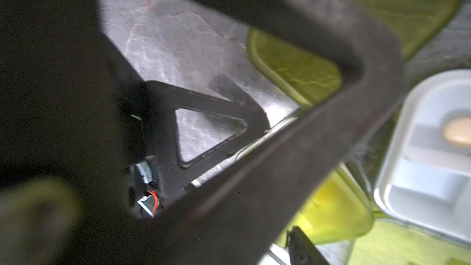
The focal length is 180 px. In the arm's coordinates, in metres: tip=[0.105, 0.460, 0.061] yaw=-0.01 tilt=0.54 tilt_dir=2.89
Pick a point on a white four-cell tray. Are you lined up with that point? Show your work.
White four-cell tray: pixel (440, 181)
Going straight down, the gripper lands at: (275, 184)
Error right in the picture ≈ 0.078 m
Error up in the picture ≈ 0.035 m
Picture right, in the arm's axes = (cos(yaw), sin(yaw)) = (cos(-0.01), sin(-0.01)) = (1.000, -0.010)
Picture up, in the arm's axes = (-sin(yaw), cos(yaw)) = (0.010, 1.000)
Move = error right · picture right + error up · picture up = 0.078 · (1.000, -0.010) + 0.035 · (0.010, 1.000) = (0.078, 0.034) m
Target = tip + move = (0.105, 0.460) + (0.078, 0.034) = (0.183, 0.494) m
Length of the move = √(0.078² + 0.034²) = 0.085 m
Lined up (within 0.02 m)? 0.085 ≥ 0.02, so no
